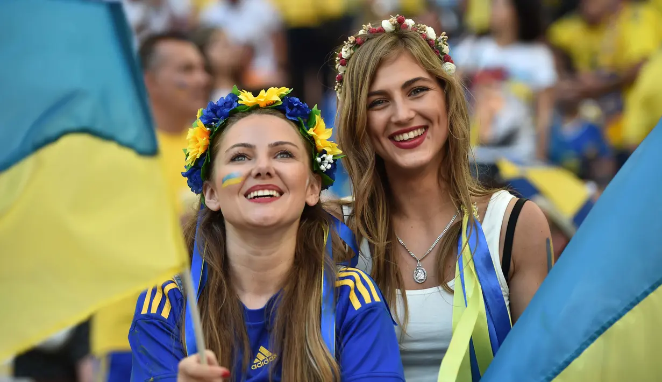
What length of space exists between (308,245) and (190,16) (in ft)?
41.3

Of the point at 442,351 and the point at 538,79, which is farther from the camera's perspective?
the point at 538,79

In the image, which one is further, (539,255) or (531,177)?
(531,177)

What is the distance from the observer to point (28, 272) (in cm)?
441

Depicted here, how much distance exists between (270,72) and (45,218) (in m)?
14.0

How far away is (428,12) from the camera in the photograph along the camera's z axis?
17.5 meters

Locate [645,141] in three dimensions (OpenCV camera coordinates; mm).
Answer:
(1050, -165, 5762)

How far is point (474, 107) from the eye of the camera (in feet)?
49.3

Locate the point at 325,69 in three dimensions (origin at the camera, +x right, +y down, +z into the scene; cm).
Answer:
(-7, -134, 1900)

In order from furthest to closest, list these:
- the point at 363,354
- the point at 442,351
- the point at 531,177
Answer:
the point at 531,177 > the point at 442,351 > the point at 363,354

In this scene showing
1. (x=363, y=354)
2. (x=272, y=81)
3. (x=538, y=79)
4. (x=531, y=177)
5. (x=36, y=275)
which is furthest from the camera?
(x=272, y=81)

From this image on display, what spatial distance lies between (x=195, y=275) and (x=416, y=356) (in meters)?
1.09

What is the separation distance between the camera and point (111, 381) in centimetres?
810

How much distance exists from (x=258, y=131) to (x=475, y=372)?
1.27 m

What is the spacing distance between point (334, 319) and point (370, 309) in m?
0.13

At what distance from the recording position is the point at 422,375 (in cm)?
673

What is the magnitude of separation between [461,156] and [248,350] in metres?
1.82

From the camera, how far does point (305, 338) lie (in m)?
5.78

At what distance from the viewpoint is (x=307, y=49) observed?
18719 mm

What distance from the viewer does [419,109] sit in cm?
703

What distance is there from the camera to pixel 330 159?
649 centimetres

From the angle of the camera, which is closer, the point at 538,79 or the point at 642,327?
the point at 642,327

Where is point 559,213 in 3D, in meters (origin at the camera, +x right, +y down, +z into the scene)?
(1.46, 0.14, 11.03)
